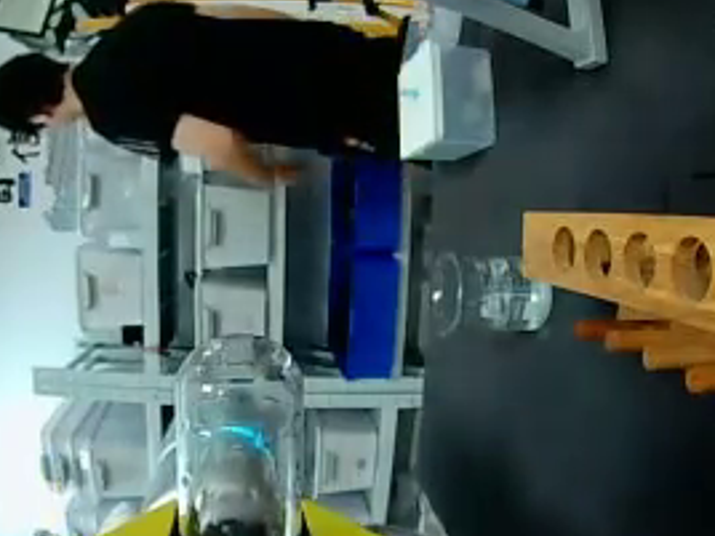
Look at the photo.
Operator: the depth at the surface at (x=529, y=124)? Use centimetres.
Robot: 46.2 cm.
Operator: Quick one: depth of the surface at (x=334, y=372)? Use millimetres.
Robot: The camera is 2024 mm from the surface at (x=334, y=372).
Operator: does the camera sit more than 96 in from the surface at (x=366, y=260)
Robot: no
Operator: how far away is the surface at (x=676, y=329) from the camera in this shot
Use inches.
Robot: 8.7 in from the camera.
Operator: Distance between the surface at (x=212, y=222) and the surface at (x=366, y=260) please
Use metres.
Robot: Roughly 0.505 m in a straight line.
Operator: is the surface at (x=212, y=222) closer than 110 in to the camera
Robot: yes
